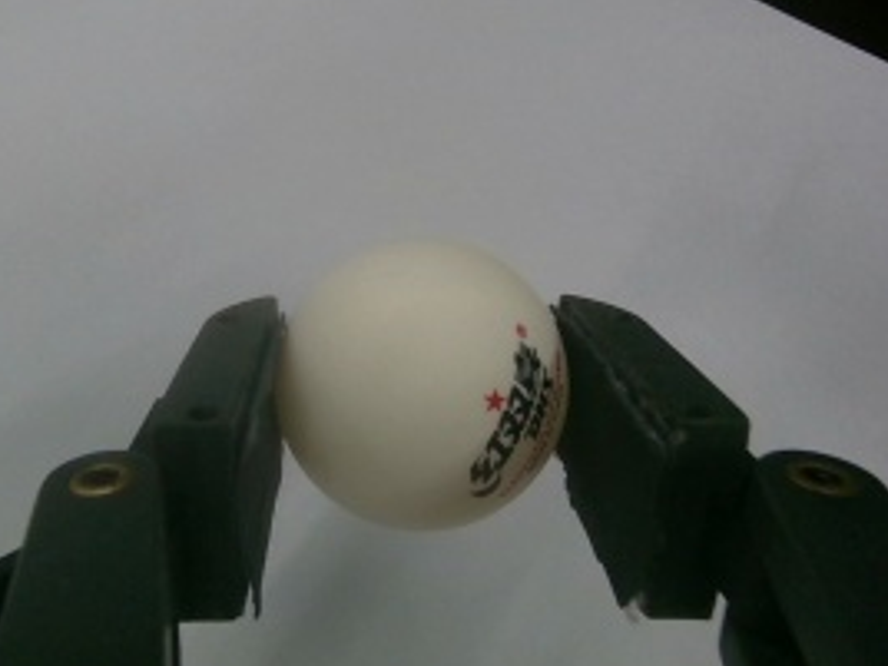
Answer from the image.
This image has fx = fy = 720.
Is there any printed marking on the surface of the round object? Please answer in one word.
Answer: Yes
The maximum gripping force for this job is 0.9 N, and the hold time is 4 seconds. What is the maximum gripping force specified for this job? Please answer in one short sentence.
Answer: The maximum gripping force is 0.9 N.
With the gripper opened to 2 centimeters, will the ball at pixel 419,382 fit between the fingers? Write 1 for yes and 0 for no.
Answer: 0
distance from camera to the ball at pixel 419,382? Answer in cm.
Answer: 7.1 centimeters
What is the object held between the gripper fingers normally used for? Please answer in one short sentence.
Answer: It is normally used for playing table tennis.
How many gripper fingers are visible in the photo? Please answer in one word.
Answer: Two
